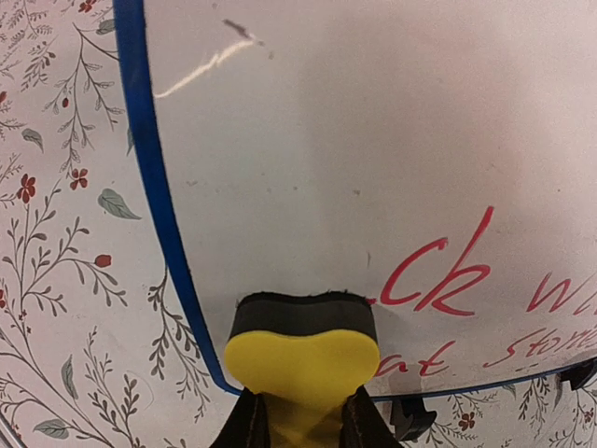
What's the planar correction from the current tool axis to the whiteboard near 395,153? Answer in centimetres. Right by 1.6 centimetres; up by 7.5 centimetres.
What's the planar correction from the current tool axis to the blue strip near 129,16? Answer in centimetres. Left by 2.9 centimetres; up by 10.1 centimetres.
distance from camera to the blue strip near 129,16? Answer in centimetres. 3.9 centimetres.
